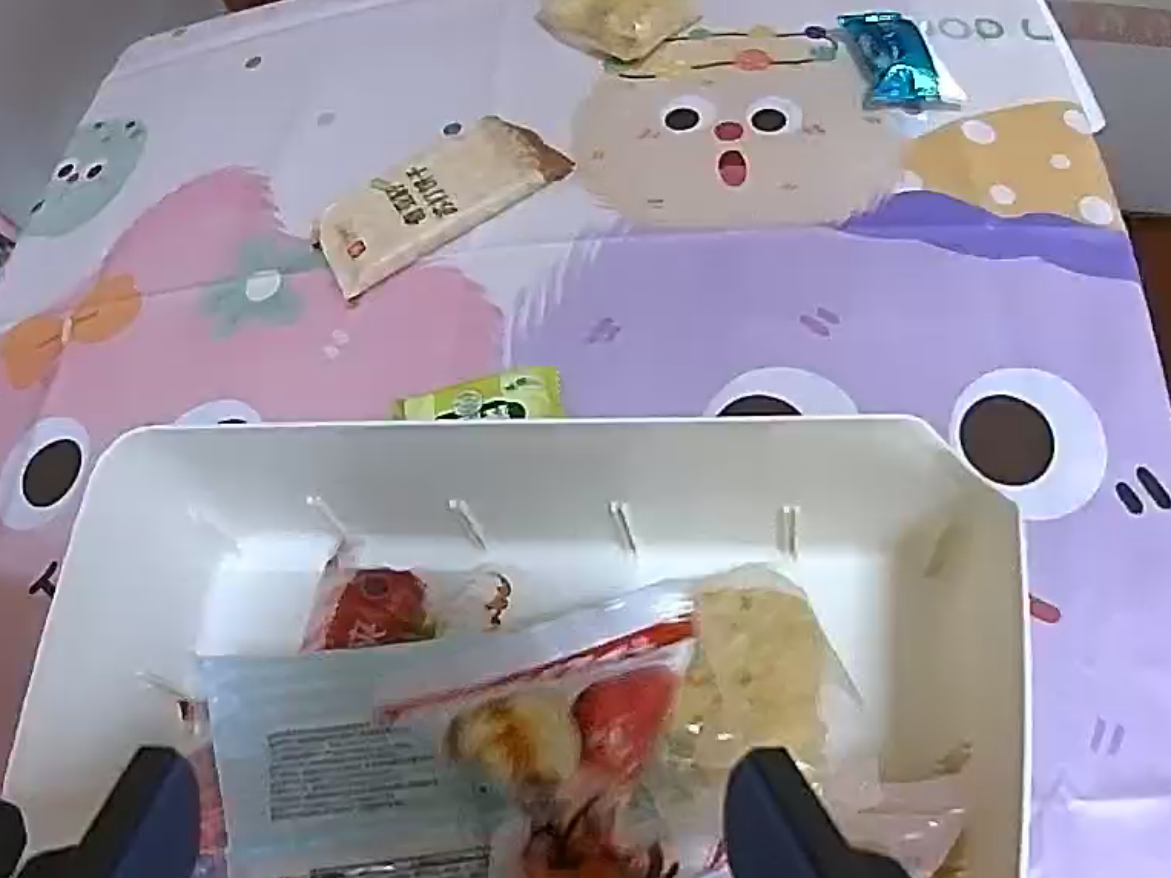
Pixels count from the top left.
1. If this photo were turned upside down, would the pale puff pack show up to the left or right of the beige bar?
left
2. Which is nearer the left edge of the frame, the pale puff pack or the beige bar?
the beige bar
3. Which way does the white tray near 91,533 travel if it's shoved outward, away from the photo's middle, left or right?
left
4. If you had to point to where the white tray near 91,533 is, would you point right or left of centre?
left
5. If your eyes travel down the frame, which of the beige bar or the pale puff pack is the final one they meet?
the beige bar
